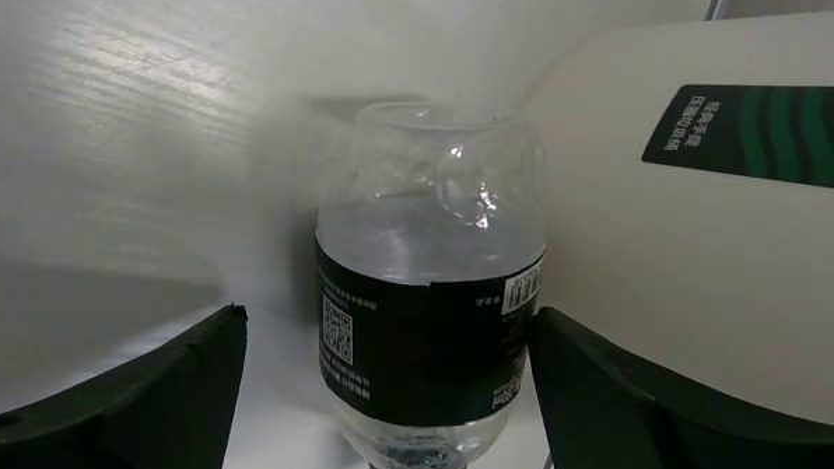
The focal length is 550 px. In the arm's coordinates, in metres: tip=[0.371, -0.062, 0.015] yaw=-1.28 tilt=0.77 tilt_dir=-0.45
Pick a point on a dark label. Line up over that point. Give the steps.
Dark label: pixel (747, 130)
Spot straight below the gripper: (386, 319)
Offset right in the picture ≈ 0.083 m
Offset up in the picture ≈ 0.049 m
Picture right, in the arm's axes = (cos(yaw), sin(yaw)) = (cos(-1.28), sin(-1.28)) = (0.287, -0.958)
Picture up, in the arm's axes = (-sin(yaw), cos(yaw)) = (0.958, 0.287)
Move = offset right * picture right + offset up * picture up = 0.083 * (0.287, -0.958) + 0.049 * (0.958, 0.287) = (0.071, -0.065) m
Target = tip + move = (0.371, -0.062) + (0.071, -0.065) = (0.442, -0.127) m
Length of the move = sqrt(0.071^2 + (-0.065)^2) = 0.096 m
Already lined up (within 0.02 m)? 0.096 >= 0.02, so no
